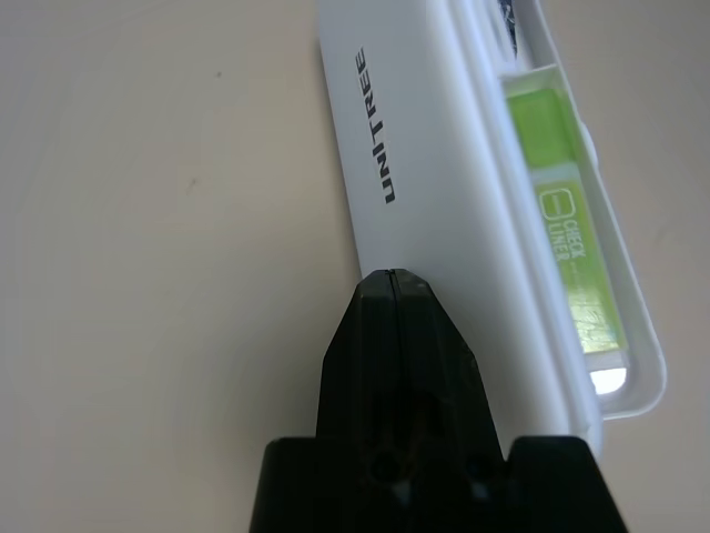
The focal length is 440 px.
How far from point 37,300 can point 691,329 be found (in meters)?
0.28

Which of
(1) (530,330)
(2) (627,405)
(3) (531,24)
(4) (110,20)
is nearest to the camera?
(1) (530,330)

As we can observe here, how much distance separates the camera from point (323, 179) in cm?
19.7

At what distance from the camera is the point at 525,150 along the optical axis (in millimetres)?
170

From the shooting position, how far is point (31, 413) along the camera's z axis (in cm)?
19.6

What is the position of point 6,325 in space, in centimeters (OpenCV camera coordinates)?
(-16.8, 2.7, 20.9)

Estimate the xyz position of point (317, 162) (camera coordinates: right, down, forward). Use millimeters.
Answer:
(-17, -48, 199)

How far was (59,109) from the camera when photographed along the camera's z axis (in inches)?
9.25

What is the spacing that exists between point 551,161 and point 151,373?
0.614 feet

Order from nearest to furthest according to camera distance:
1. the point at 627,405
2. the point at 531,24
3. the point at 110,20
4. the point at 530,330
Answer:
the point at 530,330 → the point at 627,405 → the point at 531,24 → the point at 110,20

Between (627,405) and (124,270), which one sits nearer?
(627,405)

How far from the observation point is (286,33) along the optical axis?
8.65 inches

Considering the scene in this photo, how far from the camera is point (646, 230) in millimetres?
166

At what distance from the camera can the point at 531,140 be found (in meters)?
0.17

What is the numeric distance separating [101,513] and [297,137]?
0.598 feet

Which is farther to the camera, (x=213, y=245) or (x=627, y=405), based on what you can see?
(x=213, y=245)

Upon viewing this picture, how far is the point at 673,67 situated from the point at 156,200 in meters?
0.23

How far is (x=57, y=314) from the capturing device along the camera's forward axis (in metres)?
0.20

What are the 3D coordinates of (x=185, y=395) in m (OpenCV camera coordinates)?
(-0.072, 0.054, 0.184)

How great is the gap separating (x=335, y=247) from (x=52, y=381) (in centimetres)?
14.3

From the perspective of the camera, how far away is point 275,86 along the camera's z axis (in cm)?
21.3

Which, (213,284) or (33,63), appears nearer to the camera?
(213,284)

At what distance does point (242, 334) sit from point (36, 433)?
4.12 inches
